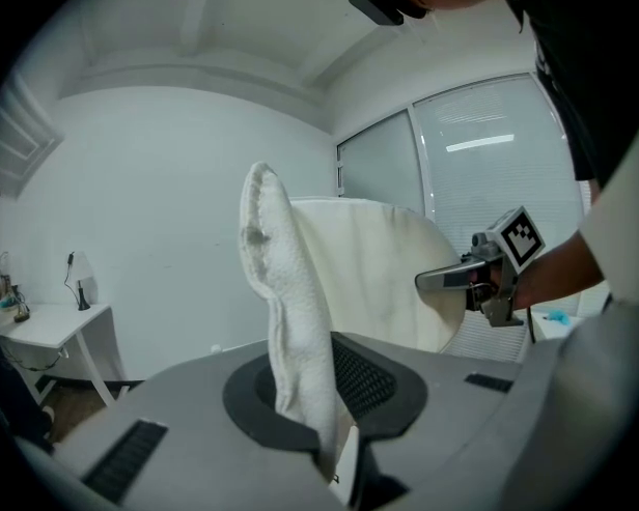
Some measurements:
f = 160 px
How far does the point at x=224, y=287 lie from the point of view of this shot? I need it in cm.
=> 115.2 cm.
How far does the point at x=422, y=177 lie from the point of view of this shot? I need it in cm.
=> 105.0 cm.
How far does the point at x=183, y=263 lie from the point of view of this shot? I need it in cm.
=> 95.6 cm.
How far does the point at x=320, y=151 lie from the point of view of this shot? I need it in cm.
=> 163.6 cm.
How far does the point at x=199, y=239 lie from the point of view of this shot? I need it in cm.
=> 102.4 cm.
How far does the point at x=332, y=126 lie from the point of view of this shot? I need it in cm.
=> 174.0 cm.
